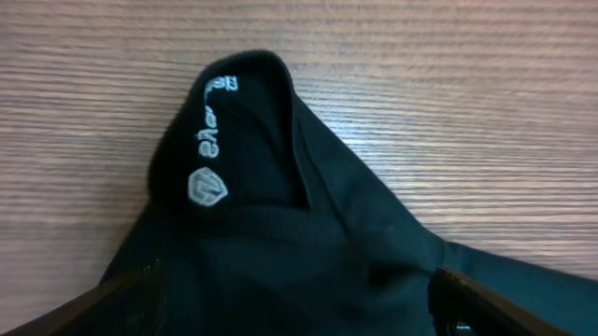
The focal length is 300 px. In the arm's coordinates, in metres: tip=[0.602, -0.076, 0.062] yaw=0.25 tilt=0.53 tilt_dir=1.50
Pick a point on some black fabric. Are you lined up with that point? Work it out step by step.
Black fabric: pixel (306, 258)
Where the gripper would land: (277, 241)
Gap right in the picture: about 0.014 m
Gap up in the picture: about -0.009 m
Picture right, in the arm's axes = (cos(yaw), sin(yaw)) = (cos(0.25), sin(0.25)) = (0.969, 0.247)
Picture up, in the arm's axes = (-sin(yaw), cos(yaw)) = (-0.247, 0.969)
Move = gap right * picture right + gap up * picture up = 0.014 * (0.969, 0.247) + (-0.009) * (-0.247, 0.969) = (0.016, -0.005) m
New position = tip + move = (0.602, -0.076) + (0.016, -0.005) = (0.618, -0.081) m
Distance to move = sqrt(0.016^2 + (-0.005)^2) = 0.017 m
Lined up (within 0.02 m)? 0.017 < 0.02, so yes
